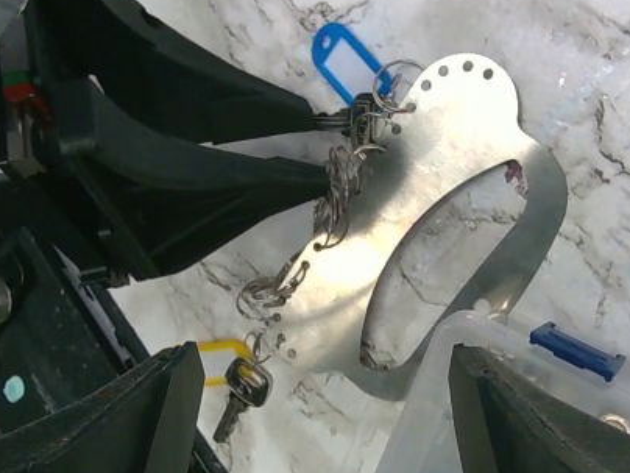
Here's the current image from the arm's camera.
Query: What's the 3D distance the spot at pixel 120,417 to the spot at pixel 307,106? [centimeters] Tell me briefly.
Result: They're about 18.9 cm apart.
Query: I want to know how far the spot at pixel 186,195 is from the camera. [centimeters] Tell me briefly.
Result: 22.3 cm from the camera.
Query: Length of the straight line joining the spot at pixel 11,58 and the spot at pixel 170,331? [centimeters] Tell me briefly.
Result: Somewhere around 19.5 cm.
